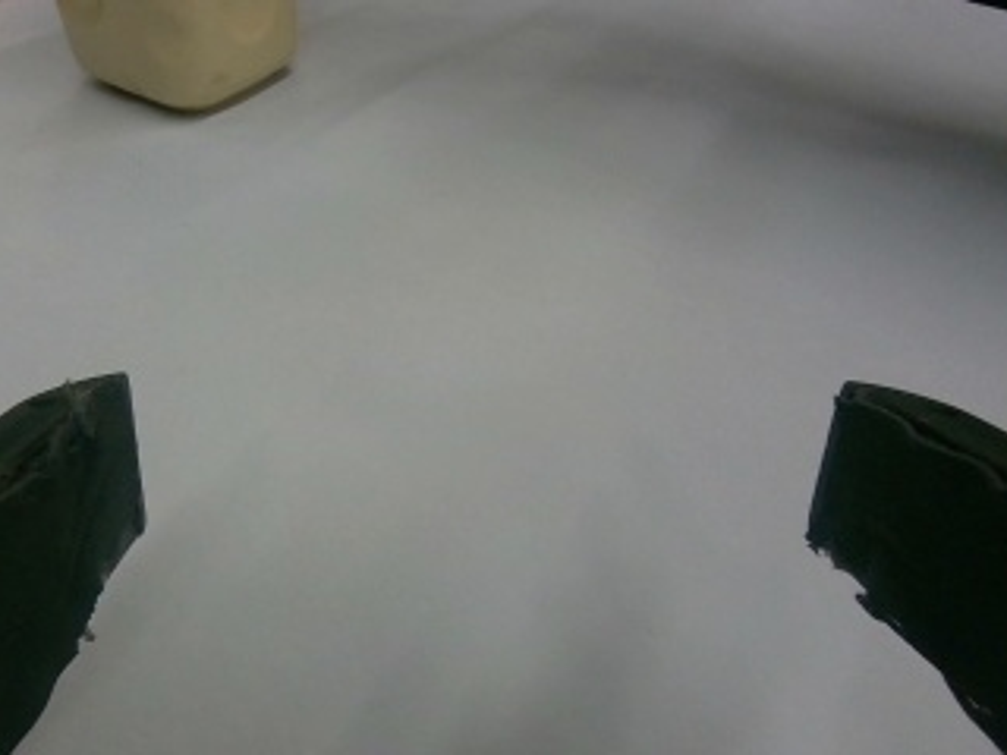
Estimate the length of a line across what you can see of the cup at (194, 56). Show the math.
Physical span ≈ 9.5 cm
Edge pixels: (77, 56), (294, 56)
Span in the image = 294 - 77 = 217 px
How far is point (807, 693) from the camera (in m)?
0.145
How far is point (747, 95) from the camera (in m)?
0.338
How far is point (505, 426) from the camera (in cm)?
19.0
